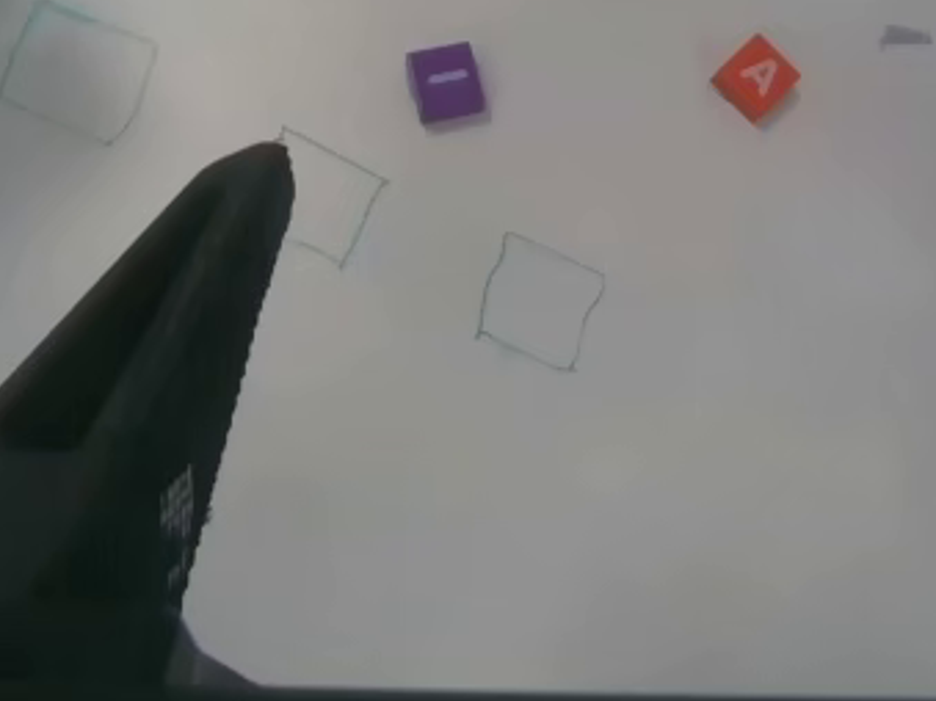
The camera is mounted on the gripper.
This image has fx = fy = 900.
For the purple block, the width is 3.1 cm.
